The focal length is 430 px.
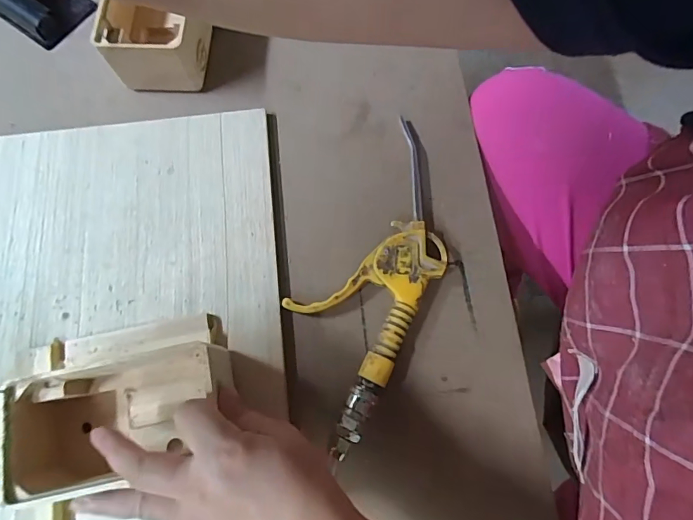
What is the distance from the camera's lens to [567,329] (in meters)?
0.250

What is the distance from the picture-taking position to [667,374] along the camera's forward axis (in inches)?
6.41

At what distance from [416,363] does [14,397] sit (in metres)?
0.262

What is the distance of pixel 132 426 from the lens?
0.284 m

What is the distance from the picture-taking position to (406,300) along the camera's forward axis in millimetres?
314

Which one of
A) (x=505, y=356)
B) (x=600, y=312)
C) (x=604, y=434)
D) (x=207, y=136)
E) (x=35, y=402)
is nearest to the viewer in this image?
(x=604, y=434)

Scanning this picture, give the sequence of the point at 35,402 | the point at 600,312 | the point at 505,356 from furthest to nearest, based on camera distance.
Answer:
the point at 505,356 > the point at 35,402 > the point at 600,312

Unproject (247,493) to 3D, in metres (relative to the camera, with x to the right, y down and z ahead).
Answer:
(-0.051, 0.119, 0.219)

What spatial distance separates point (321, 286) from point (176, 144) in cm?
17.2

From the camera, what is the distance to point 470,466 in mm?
299

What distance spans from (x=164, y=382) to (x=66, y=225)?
157 millimetres

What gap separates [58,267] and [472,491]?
0.350 meters

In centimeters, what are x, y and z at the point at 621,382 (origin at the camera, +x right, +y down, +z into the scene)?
(12.1, 5.4, 18.8)

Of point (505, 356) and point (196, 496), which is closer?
point (196, 496)

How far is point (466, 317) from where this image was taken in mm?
329

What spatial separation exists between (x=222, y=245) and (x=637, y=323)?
0.904 feet

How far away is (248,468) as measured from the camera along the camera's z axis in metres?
0.222

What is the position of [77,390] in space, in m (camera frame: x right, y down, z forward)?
(-0.173, 0.084, 0.274)

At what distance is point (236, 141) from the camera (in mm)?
352

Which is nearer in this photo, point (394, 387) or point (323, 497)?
point (323, 497)

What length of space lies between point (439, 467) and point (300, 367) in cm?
12.2

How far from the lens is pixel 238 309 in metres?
0.325

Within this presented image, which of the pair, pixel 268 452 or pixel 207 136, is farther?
pixel 207 136
